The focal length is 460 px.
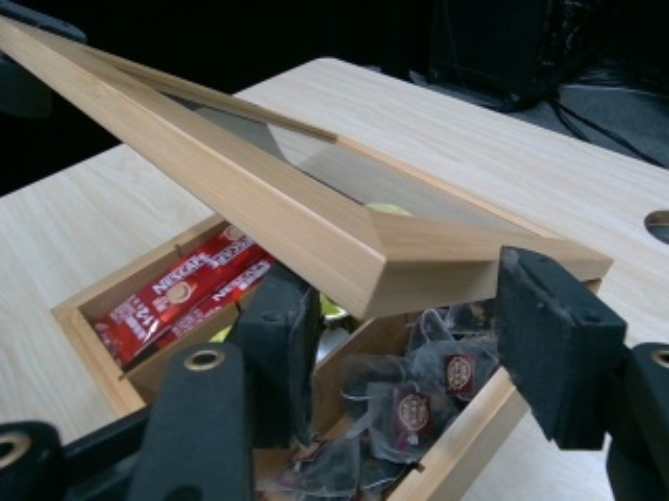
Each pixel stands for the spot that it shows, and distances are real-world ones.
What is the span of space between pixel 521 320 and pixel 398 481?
179 mm

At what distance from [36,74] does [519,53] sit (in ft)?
5.81

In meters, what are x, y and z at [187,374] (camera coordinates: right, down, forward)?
(-0.020, 0.017, 0.065)

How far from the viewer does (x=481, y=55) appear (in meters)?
1.71

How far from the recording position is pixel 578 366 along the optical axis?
0.221 ft

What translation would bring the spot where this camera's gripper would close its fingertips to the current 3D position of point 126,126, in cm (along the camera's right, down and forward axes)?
(-8.0, -4.4, 3.1)

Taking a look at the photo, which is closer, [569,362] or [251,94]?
[569,362]

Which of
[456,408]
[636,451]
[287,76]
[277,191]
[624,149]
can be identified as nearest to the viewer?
[636,451]

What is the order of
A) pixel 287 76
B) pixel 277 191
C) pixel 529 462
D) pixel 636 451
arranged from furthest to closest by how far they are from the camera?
pixel 287 76
pixel 529 462
pixel 277 191
pixel 636 451

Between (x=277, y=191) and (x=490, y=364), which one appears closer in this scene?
(x=277, y=191)

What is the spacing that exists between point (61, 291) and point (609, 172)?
51.9cm

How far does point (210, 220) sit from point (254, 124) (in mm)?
85

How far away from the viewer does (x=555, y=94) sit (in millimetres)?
1803

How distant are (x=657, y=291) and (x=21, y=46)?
16.07 inches

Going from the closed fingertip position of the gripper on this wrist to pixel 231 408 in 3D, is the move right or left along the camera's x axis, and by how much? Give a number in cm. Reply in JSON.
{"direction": "left", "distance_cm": 3.1}

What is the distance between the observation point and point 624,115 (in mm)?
1678

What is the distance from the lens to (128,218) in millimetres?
467

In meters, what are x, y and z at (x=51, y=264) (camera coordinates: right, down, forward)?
(-0.255, 0.012, 0.431)

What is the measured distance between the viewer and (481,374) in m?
0.22

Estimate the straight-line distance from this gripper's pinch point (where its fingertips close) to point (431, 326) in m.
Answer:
0.16

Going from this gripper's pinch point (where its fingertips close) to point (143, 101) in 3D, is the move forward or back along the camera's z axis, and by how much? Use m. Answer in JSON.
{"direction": "forward", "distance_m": 0.039}

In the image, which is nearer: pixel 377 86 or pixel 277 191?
pixel 277 191

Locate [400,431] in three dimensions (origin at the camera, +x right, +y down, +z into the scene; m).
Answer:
(0.031, 0.083, 0.207)

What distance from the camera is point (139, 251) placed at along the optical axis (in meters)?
0.43

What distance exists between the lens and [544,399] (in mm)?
75

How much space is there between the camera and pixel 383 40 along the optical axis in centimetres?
170.7

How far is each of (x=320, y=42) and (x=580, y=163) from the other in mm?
1300
